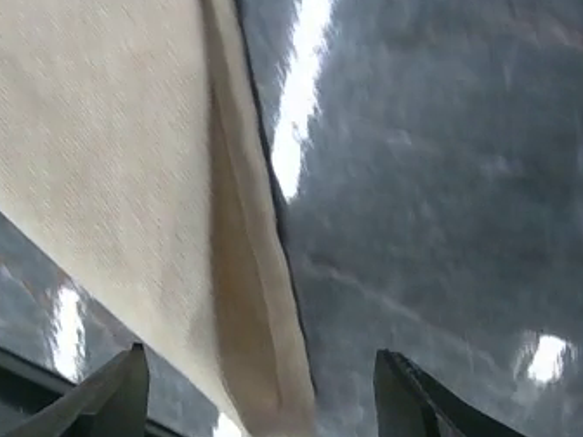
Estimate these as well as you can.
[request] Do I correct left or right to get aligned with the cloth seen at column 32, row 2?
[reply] left
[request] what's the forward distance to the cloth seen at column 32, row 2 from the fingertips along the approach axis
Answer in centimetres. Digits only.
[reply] 8.5
